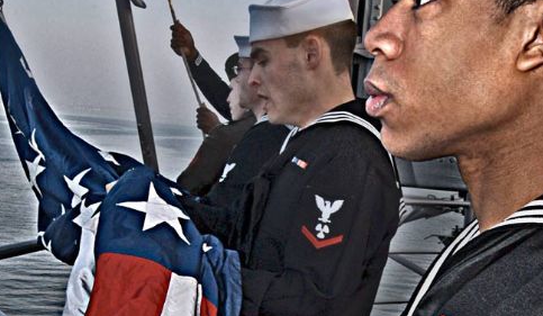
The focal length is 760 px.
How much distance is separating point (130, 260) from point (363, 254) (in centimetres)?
51

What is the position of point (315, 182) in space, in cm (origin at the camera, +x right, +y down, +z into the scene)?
(10, 6, 170)

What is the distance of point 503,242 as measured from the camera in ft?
2.17

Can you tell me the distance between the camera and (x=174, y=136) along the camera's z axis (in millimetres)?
1816

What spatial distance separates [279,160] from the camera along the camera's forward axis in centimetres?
180

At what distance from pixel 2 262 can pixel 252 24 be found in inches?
33.5

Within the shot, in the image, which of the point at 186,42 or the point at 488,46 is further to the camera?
the point at 186,42

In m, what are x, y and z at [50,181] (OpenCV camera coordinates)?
(-0.52, 0.06, 1.81)

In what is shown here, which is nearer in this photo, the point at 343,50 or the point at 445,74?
the point at 445,74

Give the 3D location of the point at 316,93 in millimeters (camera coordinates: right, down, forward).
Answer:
(109, -155, 1825)

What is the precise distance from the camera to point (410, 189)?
188 centimetres

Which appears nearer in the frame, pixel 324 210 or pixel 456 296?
pixel 456 296

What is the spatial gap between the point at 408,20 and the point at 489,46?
0.09m

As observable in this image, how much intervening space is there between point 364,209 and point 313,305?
0.80 feet

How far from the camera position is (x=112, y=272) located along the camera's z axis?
1565mm

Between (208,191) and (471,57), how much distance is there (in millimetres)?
1218

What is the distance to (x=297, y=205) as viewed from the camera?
1693 millimetres

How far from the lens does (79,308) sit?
1631mm

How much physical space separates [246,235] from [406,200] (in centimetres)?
40

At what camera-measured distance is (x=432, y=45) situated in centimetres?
74

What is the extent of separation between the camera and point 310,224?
5.43ft
